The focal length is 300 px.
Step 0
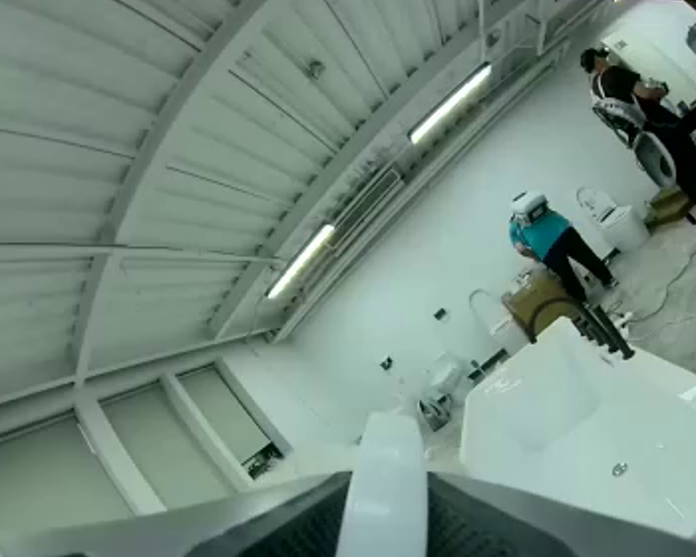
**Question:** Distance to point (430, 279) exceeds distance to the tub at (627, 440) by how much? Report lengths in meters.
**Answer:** Approx. 3.30 m.

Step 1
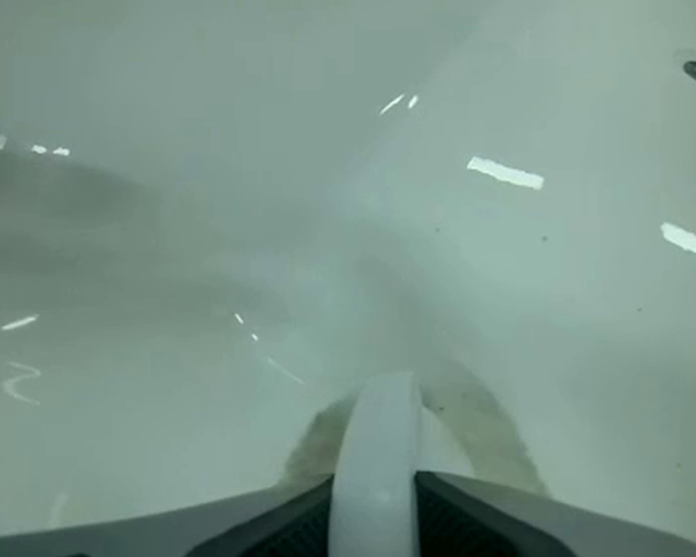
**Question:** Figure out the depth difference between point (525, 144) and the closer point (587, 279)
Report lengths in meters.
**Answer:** Approx. 0.07 m.

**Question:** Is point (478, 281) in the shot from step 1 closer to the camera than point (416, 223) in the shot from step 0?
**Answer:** Yes.

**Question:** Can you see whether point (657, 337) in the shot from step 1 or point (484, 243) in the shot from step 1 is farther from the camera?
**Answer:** Point (484, 243) in the shot from step 1.

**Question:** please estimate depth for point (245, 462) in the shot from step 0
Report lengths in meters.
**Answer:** Approx. 2.93 m.

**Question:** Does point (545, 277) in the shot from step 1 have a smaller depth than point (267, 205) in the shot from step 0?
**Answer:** Yes.

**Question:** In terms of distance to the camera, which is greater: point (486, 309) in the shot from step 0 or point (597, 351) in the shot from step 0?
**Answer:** Point (486, 309) in the shot from step 0.

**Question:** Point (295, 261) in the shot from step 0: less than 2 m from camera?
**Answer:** No.

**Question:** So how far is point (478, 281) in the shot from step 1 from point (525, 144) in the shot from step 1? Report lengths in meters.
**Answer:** Approx. 0.15 m.

